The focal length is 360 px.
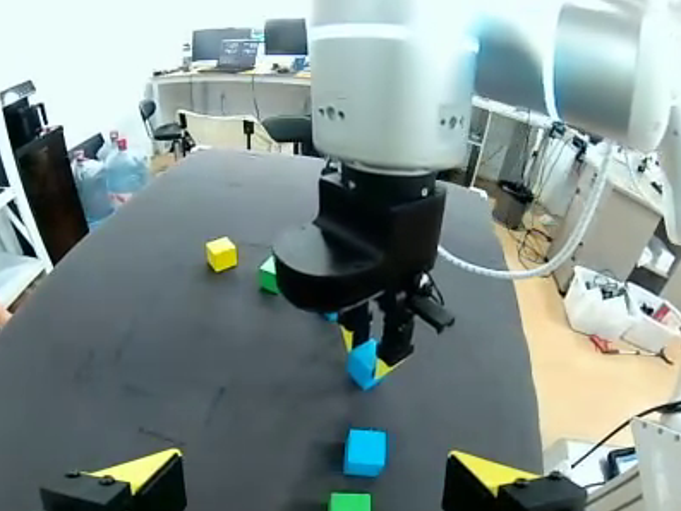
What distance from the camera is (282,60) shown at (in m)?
2.559

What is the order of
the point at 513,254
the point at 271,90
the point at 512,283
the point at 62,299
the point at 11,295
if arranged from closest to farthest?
the point at 62,299, the point at 512,283, the point at 11,295, the point at 513,254, the point at 271,90

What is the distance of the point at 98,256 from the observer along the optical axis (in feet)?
1.510

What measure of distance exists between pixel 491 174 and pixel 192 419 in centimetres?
304.4

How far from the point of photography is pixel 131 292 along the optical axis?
16.04 inches

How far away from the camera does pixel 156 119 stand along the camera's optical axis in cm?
248.1

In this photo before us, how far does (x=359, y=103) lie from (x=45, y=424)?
389 millimetres

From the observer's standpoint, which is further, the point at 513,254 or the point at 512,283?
the point at 513,254

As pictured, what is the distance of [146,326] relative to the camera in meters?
0.365

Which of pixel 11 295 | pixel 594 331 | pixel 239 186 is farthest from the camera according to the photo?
pixel 594 331

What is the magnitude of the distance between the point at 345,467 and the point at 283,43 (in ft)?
9.950

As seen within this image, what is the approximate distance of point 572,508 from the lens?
5.4 centimetres

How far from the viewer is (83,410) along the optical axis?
264 millimetres

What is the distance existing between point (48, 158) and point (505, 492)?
6.710 ft

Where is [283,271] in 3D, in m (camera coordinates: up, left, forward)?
(-0.010, 0.034, 0.216)

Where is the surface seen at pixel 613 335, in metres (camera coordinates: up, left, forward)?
(-0.340, -1.491, 1.516)

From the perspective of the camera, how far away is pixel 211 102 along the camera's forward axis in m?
2.995

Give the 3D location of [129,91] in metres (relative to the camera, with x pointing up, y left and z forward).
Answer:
(1.327, 1.524, 2.198)

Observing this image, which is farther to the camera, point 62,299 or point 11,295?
point 11,295

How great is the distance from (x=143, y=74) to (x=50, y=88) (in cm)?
88.8

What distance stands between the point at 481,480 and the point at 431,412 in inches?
10.43

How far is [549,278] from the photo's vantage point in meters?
1.925

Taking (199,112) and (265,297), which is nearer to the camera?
(265,297)
